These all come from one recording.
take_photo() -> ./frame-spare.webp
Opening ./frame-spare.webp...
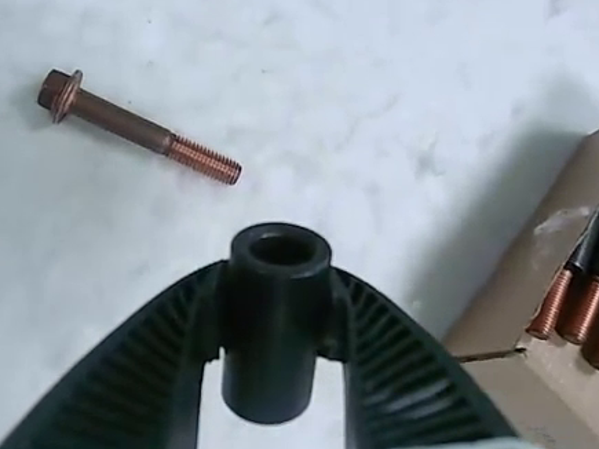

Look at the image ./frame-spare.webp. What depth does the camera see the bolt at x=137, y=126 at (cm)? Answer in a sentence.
Its depth is about 21.7 cm.
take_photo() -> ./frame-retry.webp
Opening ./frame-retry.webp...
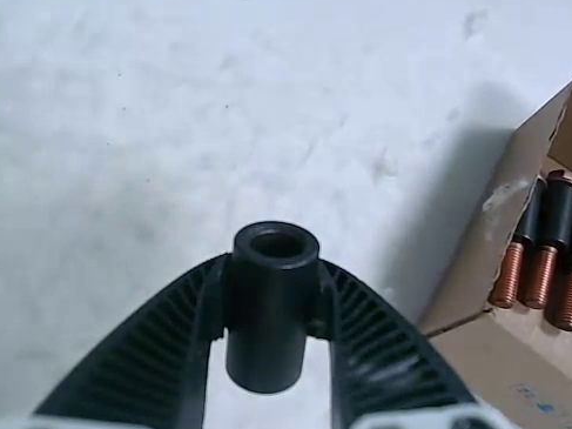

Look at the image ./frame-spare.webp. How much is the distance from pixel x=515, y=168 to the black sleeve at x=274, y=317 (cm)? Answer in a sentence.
They're about 19.4 cm apart.
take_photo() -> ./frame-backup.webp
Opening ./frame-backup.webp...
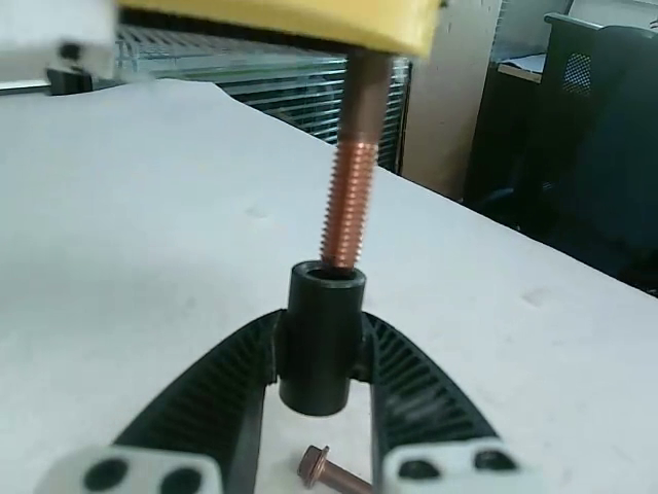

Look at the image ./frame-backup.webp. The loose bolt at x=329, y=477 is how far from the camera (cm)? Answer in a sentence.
It's roughly 20.9 cm from the lens.
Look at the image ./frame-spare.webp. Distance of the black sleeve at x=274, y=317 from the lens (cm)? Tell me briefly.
Close to 12.0 cm.
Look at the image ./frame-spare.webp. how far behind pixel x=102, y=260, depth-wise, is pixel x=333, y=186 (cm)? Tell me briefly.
Estimated 3.5 cm.
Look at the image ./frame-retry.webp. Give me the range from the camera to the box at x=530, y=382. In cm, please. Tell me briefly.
Approximately 19.5 cm.
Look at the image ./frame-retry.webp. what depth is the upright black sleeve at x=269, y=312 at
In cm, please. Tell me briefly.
Depth: 12.2 cm.
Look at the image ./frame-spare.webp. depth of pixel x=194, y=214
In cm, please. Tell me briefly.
Looks like 22.8 cm.
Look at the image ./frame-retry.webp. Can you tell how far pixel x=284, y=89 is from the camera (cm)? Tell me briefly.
26.1 cm, roughly.
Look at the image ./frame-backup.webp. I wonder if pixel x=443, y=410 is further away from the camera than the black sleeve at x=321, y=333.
No
